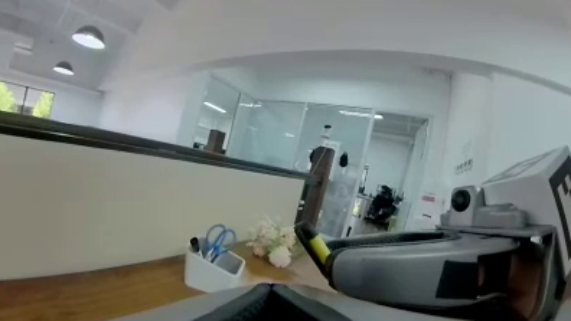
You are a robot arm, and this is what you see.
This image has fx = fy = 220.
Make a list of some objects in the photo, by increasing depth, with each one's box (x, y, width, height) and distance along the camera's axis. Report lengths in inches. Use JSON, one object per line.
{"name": "white pen holder", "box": [185, 246, 60, 46], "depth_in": 16.6}
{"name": "white flower bouquet", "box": [247, 217, 50, 51], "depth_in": 25.9}

